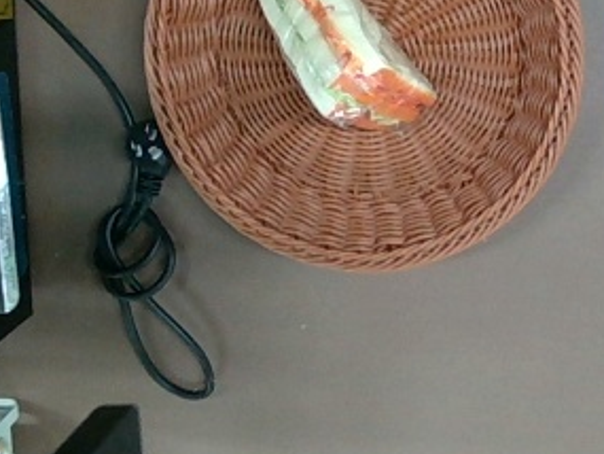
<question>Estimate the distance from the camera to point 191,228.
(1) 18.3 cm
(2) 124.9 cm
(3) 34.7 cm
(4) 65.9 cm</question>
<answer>4</answer>
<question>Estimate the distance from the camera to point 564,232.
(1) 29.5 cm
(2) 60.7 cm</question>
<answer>2</answer>
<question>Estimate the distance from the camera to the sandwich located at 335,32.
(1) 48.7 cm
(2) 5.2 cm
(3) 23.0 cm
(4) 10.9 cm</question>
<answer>1</answer>
